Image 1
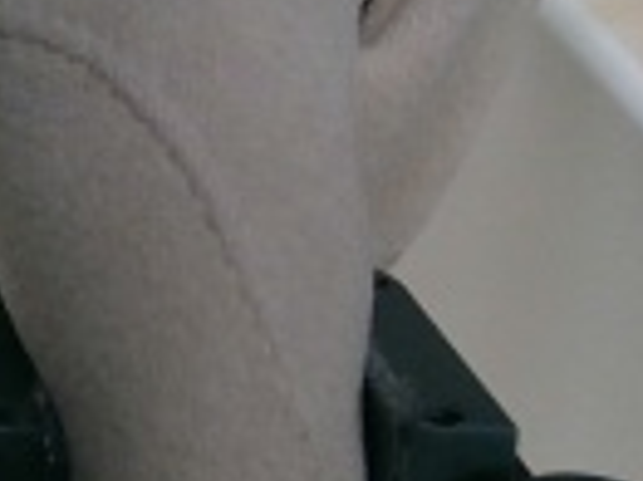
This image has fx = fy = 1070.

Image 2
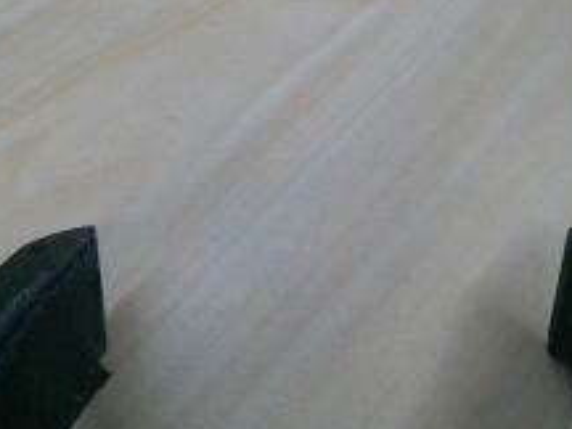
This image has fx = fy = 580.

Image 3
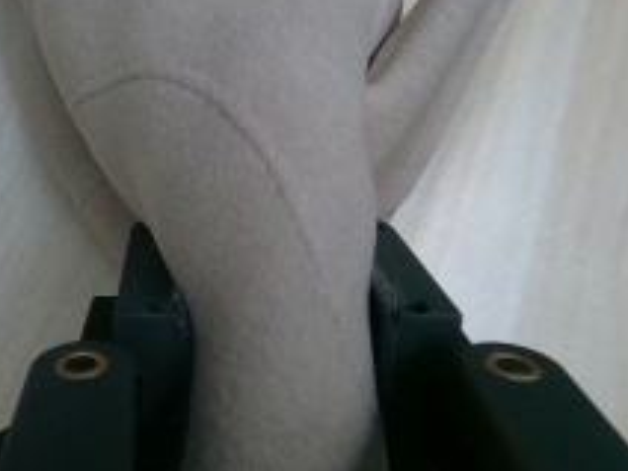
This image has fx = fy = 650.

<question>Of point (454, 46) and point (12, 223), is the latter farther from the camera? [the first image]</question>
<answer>Nope</answer>
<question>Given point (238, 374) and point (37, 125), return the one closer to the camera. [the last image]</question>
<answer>Point (238, 374)</answer>
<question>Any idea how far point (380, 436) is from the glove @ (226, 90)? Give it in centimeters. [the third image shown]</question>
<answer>4.9 cm</answer>
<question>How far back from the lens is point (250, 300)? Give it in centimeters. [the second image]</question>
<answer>10.8 cm</answer>
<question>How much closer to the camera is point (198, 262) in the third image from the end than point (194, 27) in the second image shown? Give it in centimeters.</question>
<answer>5.8 cm</answer>
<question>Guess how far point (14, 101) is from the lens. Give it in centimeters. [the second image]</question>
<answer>13.0 cm</answer>
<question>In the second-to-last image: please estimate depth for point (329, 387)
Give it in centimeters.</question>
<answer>10.1 cm</answer>
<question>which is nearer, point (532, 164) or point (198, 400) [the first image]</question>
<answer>Point (198, 400)</answer>
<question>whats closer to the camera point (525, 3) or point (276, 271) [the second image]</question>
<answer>Point (276, 271)</answer>
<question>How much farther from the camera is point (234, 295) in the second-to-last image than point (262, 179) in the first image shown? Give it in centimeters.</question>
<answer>2.1 cm</answer>
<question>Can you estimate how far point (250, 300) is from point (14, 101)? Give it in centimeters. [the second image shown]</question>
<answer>7.3 cm</answer>
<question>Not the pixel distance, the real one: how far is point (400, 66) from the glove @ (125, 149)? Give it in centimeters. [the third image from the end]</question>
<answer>4.4 cm</answer>
